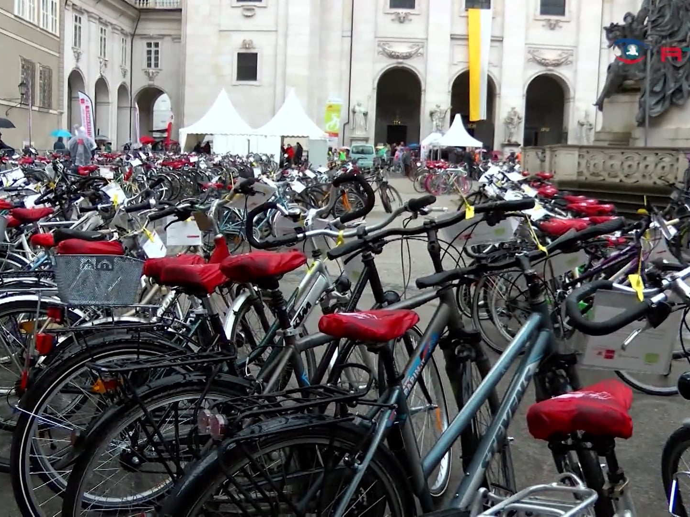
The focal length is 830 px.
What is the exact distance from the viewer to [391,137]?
45892 millimetres

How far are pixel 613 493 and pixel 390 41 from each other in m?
39.2

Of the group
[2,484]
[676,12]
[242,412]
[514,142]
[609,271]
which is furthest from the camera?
[514,142]

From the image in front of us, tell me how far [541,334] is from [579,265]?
234cm

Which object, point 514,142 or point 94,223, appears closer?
point 94,223

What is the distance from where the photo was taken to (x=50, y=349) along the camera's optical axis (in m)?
3.15

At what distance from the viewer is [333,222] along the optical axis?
13.3 feet

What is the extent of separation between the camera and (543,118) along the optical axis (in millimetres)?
45666

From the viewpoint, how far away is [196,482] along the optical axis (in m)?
2.03

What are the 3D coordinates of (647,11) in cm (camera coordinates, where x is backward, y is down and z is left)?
(-1439, -425, -519)

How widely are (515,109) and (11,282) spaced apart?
3870cm

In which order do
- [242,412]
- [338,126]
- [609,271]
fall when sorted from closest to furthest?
[242,412] → [609,271] → [338,126]

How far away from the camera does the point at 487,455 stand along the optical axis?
2.40 meters

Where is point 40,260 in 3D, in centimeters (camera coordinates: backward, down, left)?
(-444, 1, 165)

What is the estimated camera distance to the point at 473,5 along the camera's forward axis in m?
40.2

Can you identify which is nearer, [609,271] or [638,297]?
[638,297]

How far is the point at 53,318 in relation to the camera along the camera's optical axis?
11.4 feet

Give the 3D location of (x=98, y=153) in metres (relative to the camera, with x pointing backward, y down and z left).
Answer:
(-22.06, -2.82, 6.64)

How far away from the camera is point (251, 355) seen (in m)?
3.27

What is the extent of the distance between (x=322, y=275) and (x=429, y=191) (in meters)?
19.2

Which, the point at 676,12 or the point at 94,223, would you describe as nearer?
the point at 94,223

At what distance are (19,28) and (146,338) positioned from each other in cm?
3217

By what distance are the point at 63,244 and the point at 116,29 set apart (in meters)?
41.2
